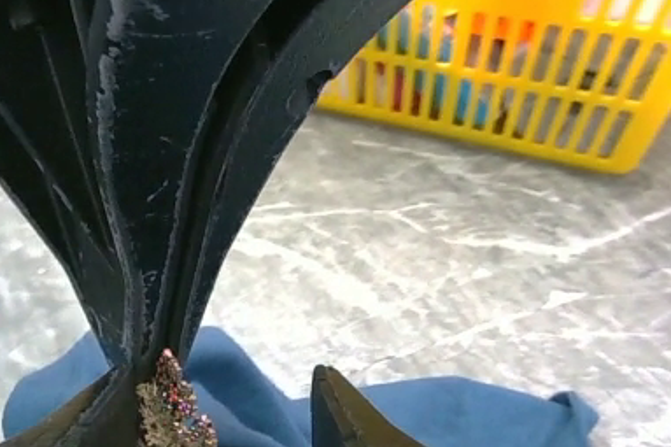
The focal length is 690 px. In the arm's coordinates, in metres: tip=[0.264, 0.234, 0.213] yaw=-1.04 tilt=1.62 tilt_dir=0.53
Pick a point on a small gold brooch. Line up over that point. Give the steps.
Small gold brooch: at (176, 437)
Going straight down, the gripper lands at: (221, 381)
Offset right in the image ≈ -0.010 m
Offset up in the image ≈ -0.011 m
Image right, in the arm's axes = (cos(yaw), sin(yaw)) = (cos(-1.04), sin(-1.04)) = (0.506, -0.862)
Image up, in the arm's axes = (-sin(yaw), cos(yaw)) = (0.862, 0.506)
Move = offset right · image right + offset up · image up = -0.010 · (0.506, -0.862) + (-0.011) · (0.862, 0.506) = (-0.015, 0.003) m
Target = tip + move = (0.264, 0.234) + (-0.015, 0.003) = (0.249, 0.237) m
Length of the move = √((-0.015)² + 0.003²) = 0.015 m
Already lined up (within 0.02 m)? 0.015 < 0.02, so yes
